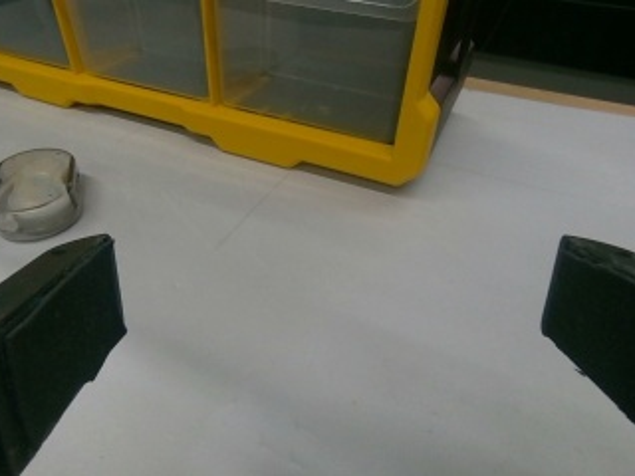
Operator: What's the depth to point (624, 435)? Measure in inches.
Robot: Looks like 5.7 in.
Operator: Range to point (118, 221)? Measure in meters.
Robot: About 0.215 m.
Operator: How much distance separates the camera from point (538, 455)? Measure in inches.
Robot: It's roughly 5.4 in from the lens.
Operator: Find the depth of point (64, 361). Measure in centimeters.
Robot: Close to 6.7 cm.
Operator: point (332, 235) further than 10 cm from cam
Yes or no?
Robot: yes
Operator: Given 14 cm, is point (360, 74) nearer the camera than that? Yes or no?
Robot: no
